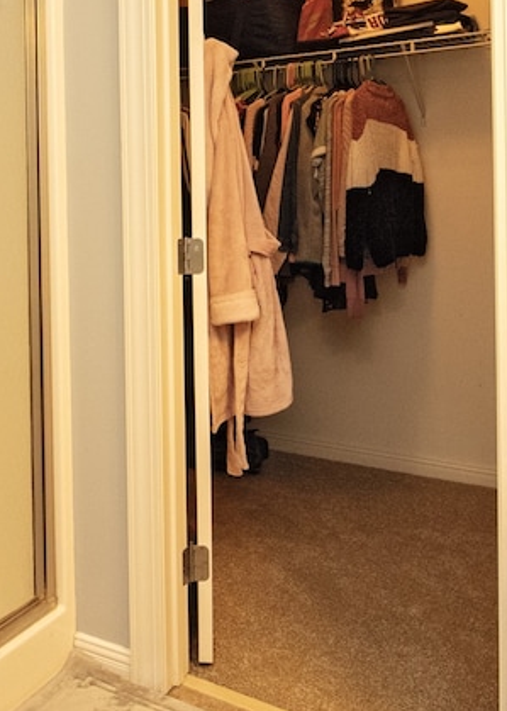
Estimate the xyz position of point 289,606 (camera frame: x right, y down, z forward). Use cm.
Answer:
(9, 74, 242)

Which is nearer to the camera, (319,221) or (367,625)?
(367,625)

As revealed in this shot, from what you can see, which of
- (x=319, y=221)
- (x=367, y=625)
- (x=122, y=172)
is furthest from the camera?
(x=319, y=221)

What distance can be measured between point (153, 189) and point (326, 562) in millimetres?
1495

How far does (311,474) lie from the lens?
3579mm

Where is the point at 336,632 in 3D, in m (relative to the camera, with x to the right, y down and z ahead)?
(0.22, 0.76, 2.29)

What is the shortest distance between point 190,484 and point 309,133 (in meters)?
1.65

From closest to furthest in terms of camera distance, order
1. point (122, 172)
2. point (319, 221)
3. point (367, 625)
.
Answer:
1. point (122, 172)
2. point (367, 625)
3. point (319, 221)

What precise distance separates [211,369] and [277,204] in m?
1.11

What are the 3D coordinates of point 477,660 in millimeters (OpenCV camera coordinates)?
(563, 783, 2192)

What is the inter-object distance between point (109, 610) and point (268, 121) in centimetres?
203

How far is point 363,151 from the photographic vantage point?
10.1ft

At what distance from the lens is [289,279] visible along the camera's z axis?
3.35 meters

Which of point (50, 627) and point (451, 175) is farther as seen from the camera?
point (451, 175)

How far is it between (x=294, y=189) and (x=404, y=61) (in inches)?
29.5

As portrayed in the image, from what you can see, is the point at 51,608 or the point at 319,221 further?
the point at 319,221

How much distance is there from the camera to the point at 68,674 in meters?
1.98

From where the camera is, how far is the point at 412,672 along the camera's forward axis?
212cm

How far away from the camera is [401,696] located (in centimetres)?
202

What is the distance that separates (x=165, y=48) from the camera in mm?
1755

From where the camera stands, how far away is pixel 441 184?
3.38 metres

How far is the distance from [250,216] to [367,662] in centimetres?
124

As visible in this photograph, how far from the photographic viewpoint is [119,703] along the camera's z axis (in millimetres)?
1882
